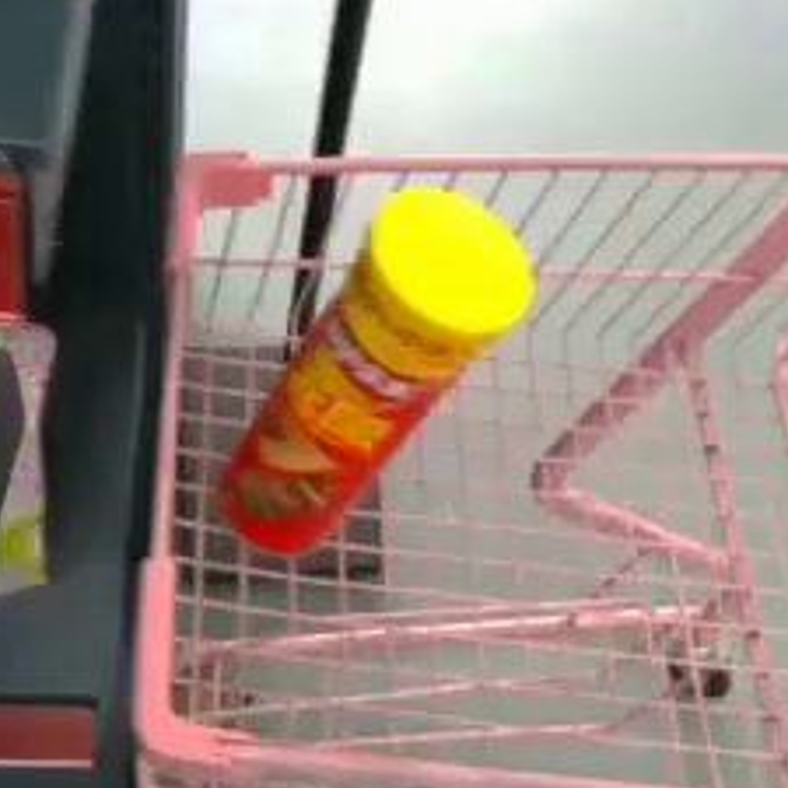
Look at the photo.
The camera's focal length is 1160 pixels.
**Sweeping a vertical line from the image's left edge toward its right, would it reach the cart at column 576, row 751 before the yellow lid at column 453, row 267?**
no

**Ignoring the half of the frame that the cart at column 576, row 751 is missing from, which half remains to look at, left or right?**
right

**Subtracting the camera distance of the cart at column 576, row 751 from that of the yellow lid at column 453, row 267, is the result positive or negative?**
negative

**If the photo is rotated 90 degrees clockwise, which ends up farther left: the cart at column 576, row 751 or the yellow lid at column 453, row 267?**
the cart

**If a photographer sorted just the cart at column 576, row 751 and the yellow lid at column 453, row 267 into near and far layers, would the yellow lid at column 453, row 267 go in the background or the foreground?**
the foreground

